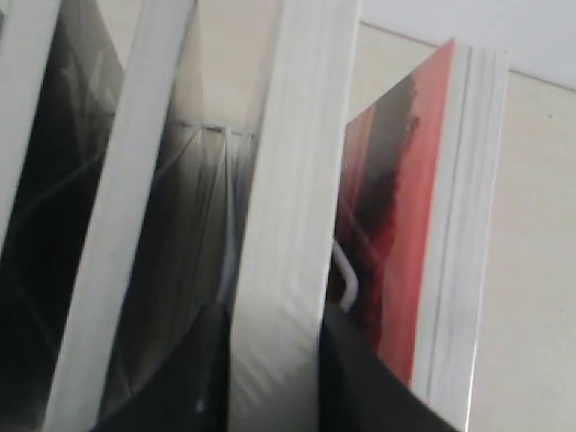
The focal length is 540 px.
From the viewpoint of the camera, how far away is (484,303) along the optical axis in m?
0.366

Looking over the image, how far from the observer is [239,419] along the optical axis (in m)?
0.074

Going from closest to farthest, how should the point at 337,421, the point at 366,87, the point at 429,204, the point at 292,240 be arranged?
the point at 337,421, the point at 292,240, the point at 429,204, the point at 366,87

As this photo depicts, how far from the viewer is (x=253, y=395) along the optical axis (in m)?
0.081

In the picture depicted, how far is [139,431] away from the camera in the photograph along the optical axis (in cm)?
6.9

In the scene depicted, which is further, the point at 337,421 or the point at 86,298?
the point at 86,298

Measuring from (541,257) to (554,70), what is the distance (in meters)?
0.129

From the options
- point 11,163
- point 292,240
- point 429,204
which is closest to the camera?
point 292,240

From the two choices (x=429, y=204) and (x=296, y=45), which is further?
(x=429, y=204)

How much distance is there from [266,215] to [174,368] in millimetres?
31

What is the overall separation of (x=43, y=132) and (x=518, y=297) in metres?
0.331

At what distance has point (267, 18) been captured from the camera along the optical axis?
36.2 centimetres

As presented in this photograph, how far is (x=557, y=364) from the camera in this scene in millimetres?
370

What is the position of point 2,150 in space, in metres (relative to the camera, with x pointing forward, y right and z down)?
(0.119, -0.063, -0.014)

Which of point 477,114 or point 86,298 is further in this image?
point 477,114

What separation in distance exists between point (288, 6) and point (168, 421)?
7.7 cm

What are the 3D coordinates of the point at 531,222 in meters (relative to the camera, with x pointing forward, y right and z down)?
(0.380, 0.168, 0.004)

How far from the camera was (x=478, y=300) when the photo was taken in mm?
141

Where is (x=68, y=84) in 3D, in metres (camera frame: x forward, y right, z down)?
(0.143, -0.059, -0.035)

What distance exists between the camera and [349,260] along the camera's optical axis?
188mm

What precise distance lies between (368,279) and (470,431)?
236 millimetres

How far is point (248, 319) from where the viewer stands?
9.6 cm

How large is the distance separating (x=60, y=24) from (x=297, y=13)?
0.062 metres
